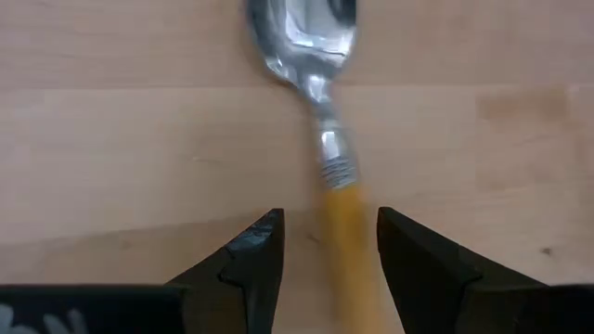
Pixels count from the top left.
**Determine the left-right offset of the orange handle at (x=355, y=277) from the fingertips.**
0.4 in to the right.

